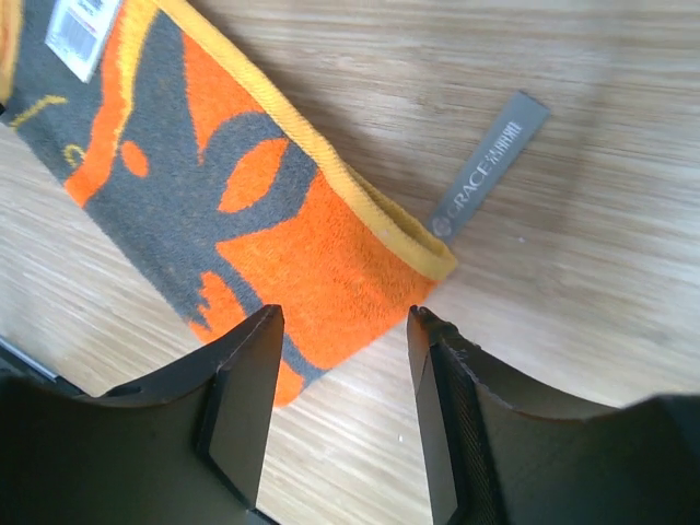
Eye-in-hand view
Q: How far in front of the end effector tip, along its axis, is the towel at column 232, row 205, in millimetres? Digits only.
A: 57
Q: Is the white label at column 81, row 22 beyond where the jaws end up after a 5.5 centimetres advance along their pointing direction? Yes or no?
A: yes
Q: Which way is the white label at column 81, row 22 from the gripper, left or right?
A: left
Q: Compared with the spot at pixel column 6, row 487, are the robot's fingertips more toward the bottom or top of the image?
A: top
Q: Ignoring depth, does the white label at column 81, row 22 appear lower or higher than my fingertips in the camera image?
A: higher
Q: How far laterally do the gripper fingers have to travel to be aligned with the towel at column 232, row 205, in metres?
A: left 0.050
